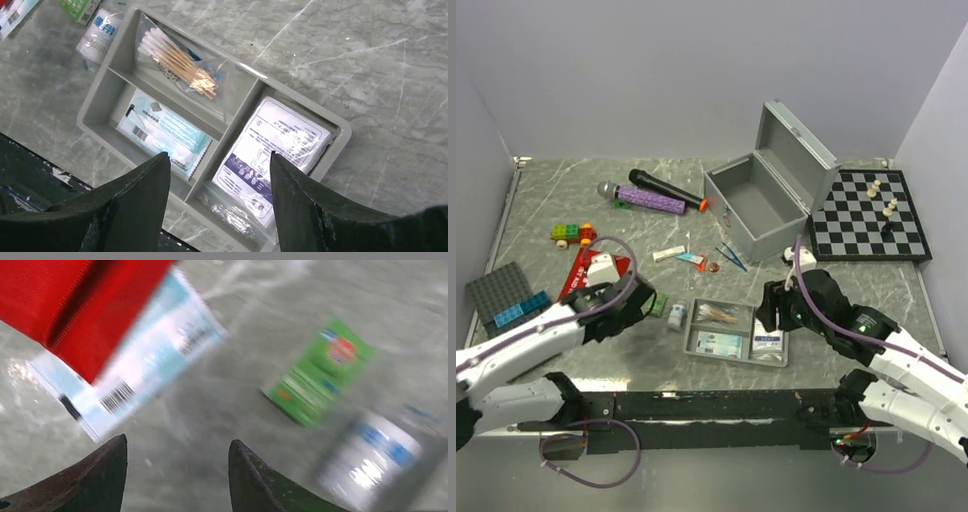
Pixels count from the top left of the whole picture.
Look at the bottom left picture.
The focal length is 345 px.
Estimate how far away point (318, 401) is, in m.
0.199
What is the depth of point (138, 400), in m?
0.205
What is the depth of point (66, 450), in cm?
21.2
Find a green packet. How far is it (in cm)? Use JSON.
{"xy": [320, 371], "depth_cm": 19.5}
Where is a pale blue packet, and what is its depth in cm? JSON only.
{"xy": [141, 358], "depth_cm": 20.1}
